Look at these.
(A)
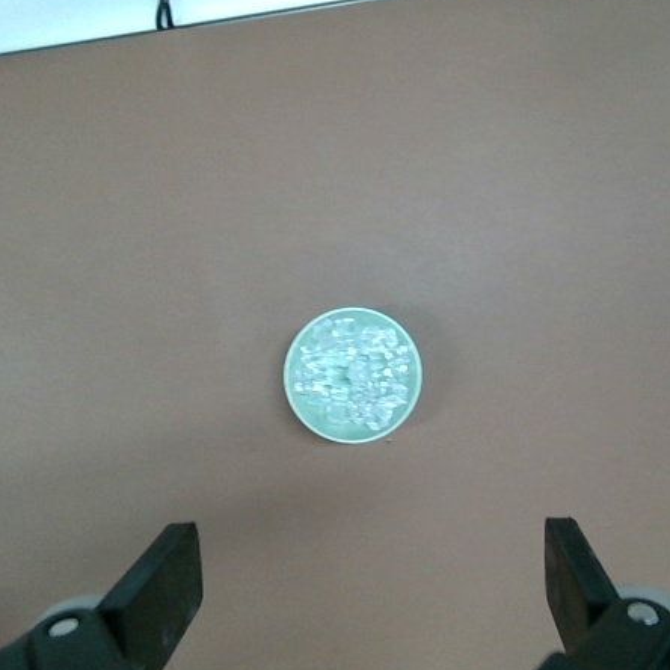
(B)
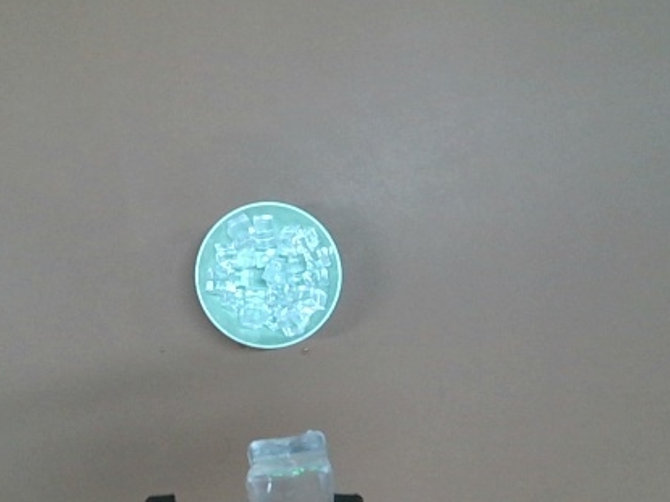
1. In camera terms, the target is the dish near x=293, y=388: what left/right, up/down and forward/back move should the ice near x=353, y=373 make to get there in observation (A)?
5.9 centimetres left, 1.3 centimetres down, 1.8 centimetres back
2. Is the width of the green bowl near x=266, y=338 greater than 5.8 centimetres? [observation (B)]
Yes
